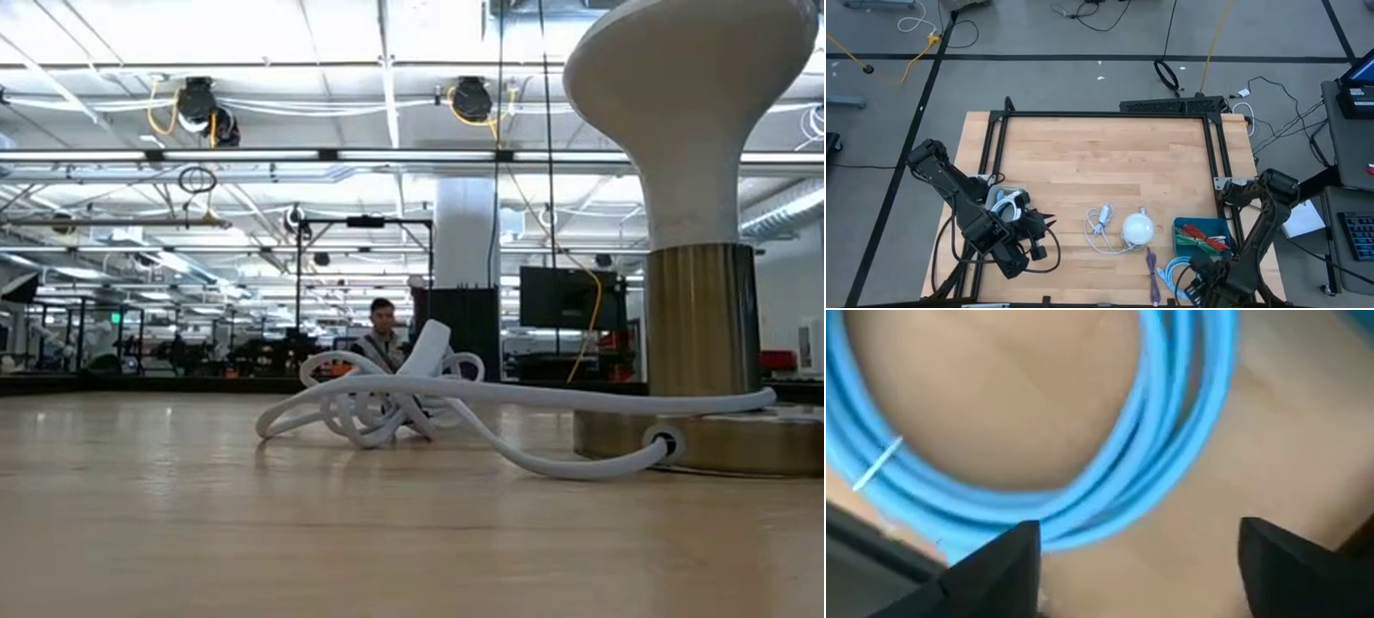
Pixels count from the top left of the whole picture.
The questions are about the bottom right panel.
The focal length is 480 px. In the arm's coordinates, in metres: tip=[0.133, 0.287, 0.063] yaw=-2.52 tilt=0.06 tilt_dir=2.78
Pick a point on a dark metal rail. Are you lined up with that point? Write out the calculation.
Dark metal rail: at (838, 529)
Spot straight below the gripper: (1119, 442)
Offset right in the picture ≈ -0.106 m
Offset up in the picture ≈ -0.038 m
Picture right, in the arm's axes = (cos(yaw), sin(yaw)) = (cos(-2.52), sin(-2.52)) = (-0.813, -0.582)
Picture up, in the arm's axes = (-sin(yaw), cos(yaw)) = (0.582, -0.813)
Move = offset right × picture right + offset up × picture up = -0.106 × (-0.813, -0.582) + (-0.038) × (0.582, -0.813) = (0.064, 0.093) m
Goal = tip + move = (0.133, 0.287) + (0.064, 0.093) = (0.197, 0.380) m
Length of the move = √(0.064² + 0.093²) = 0.113 m
Lined up (within 0.02 m)? 0.113 ≥ 0.02, so no
